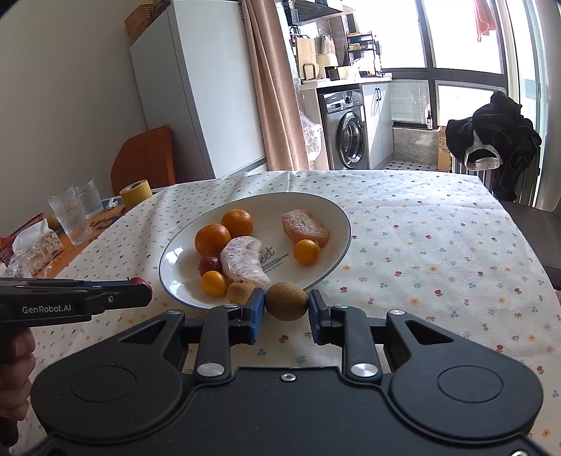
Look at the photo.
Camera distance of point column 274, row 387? Depth: 5.2 centimeters.
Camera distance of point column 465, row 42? Depth: 152.5 centimeters.
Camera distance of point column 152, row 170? Depth: 109.2 centimeters.
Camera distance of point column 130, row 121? Depth: 117.8 centimeters.
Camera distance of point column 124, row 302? Depth: 15.3 centimeters.
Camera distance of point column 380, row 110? Depth: 220.3 centimeters.
